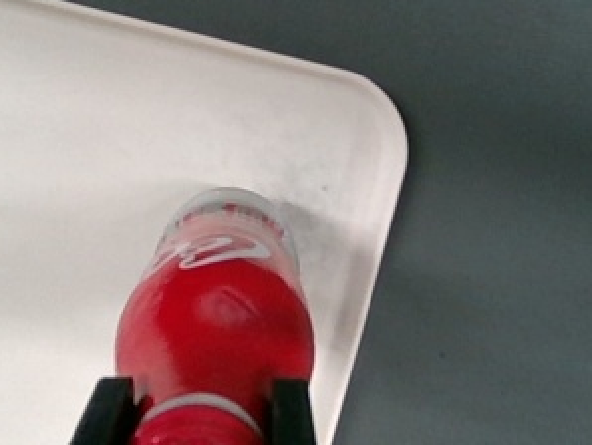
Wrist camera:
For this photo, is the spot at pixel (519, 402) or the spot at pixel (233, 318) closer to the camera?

spot at pixel (233, 318)

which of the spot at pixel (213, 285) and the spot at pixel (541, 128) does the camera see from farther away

spot at pixel (541, 128)

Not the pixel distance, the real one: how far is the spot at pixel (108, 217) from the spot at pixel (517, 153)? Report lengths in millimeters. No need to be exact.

179

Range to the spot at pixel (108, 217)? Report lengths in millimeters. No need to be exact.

332

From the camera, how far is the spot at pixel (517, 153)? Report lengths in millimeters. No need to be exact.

334

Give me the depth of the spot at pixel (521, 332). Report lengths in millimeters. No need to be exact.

346

